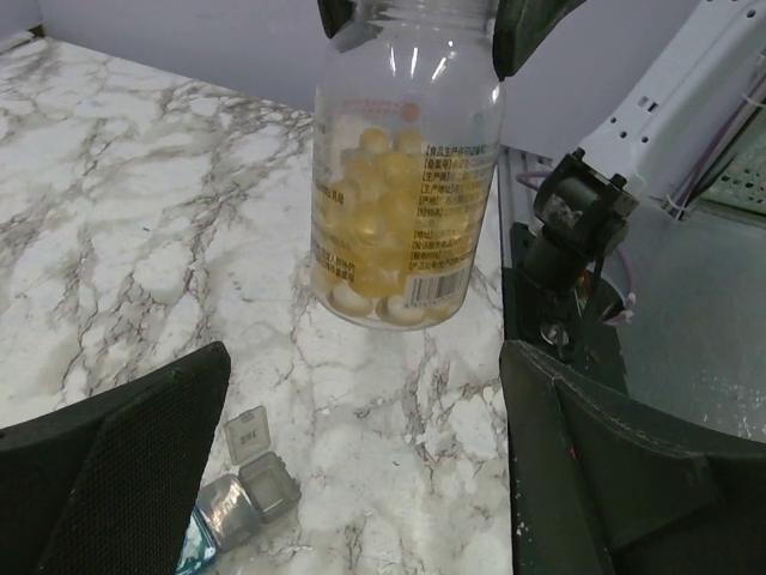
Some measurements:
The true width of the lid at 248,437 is 3 cm.
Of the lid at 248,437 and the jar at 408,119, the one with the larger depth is the lid.
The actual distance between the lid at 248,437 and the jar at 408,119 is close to 25 cm.
